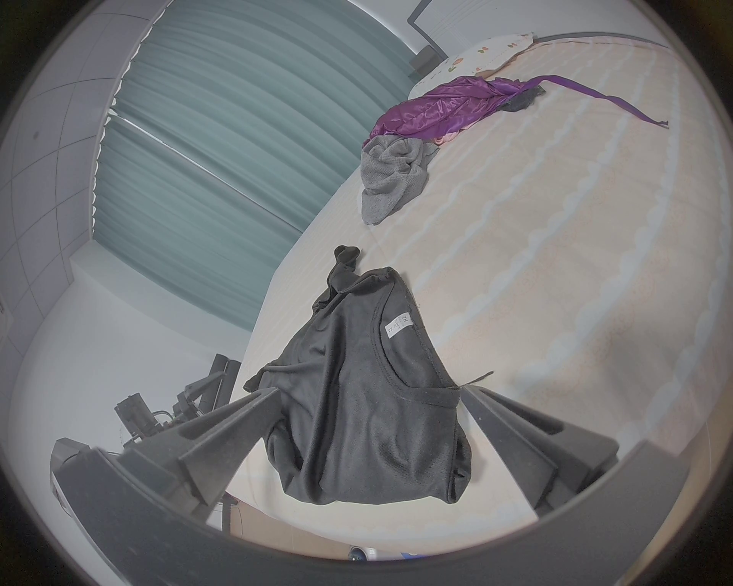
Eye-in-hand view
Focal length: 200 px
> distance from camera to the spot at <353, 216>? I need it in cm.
Somewhere near 57.8cm.
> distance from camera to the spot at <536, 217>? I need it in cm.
Somewhere near 14.6cm.
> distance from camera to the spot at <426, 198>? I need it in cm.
Somewhere near 31.1cm.
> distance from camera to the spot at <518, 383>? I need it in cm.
Somewhere near 11.0cm.
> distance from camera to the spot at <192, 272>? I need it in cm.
Somewhere near 173.0cm.
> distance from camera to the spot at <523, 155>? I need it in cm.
Somewhere near 18.2cm.
